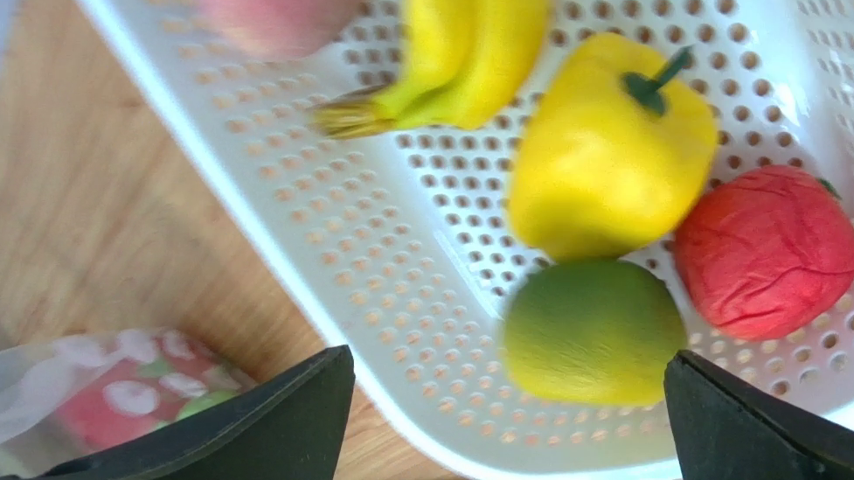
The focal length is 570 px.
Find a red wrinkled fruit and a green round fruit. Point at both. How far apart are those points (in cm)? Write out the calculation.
Red wrinkled fruit: pixel (766, 251), depth ≈ 19.7 cm
Green round fruit: pixel (594, 330), depth ≈ 21.3 cm
Gap in the image plane ≈ 6.5 cm
Depth gap = 21.3 - 19.7 = 1.6 cm
Total distance = sqrt(gap in the image plane^2 + depth gap^2) = sqrt(6.5^2 + 1.6^2) = 6.7 cm
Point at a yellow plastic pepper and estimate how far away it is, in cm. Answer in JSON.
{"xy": [612, 152], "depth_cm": 19.3}
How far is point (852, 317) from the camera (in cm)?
20.5
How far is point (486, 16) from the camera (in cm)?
19.5
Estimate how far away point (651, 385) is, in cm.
21.4
